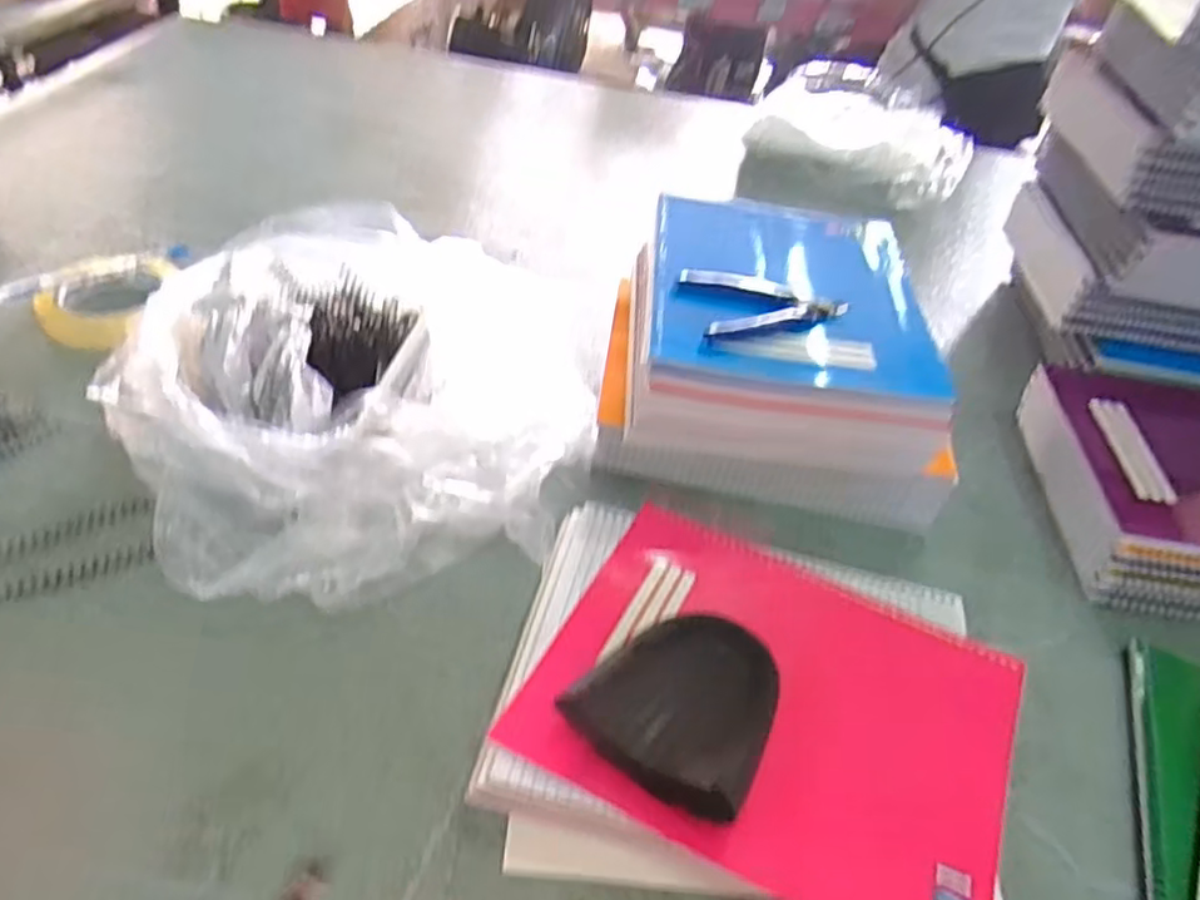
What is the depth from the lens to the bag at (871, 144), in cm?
110.3
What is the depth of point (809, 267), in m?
0.61
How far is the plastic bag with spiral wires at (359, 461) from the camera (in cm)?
57.7
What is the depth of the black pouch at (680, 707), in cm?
41.5
